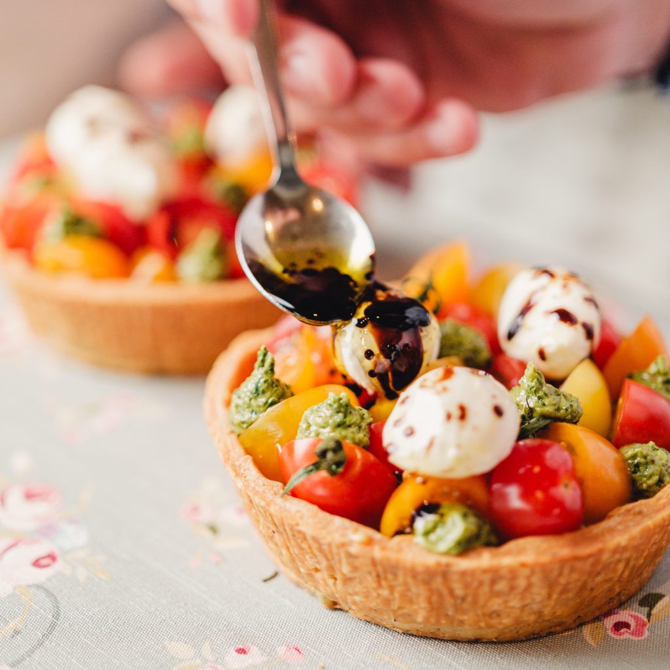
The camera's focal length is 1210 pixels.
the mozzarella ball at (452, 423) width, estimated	26 millimeters
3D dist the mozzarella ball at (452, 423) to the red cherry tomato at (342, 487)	27 millimeters
